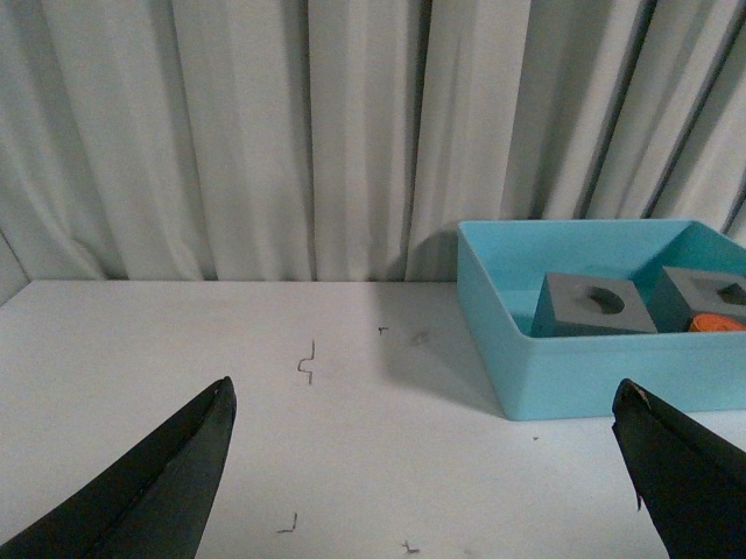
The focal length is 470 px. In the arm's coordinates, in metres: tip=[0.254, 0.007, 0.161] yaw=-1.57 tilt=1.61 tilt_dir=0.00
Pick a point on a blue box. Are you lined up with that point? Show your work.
Blue box: at (544, 377)
Spot straight below the gripper: below the picture
Error right in the picture ≈ 0.147 m
Error up in the picture ≈ 0.234 m
Picture right, in the arm's axes = (cos(yaw), sin(yaw)) = (cos(-1.57), sin(-1.57)) = (0.001, -1.000)
Picture up, in the arm's axes = (-sin(yaw), cos(yaw)) = (1.000, 0.001)
Move = error right * picture right + error up * picture up = 0.147 * (0.001, -1.000) + 0.234 * (1.000, 0.001) = (0.234, -0.147) m
New position = tip + move = (0.254, 0.007) + (0.234, -0.147) = (0.488, -0.140) m
Length of the move = sqrt(0.234^2 + (-0.147)^2) = 0.276 m
Lined up (within 0.02 m)? 0.276 >= 0.02, so no
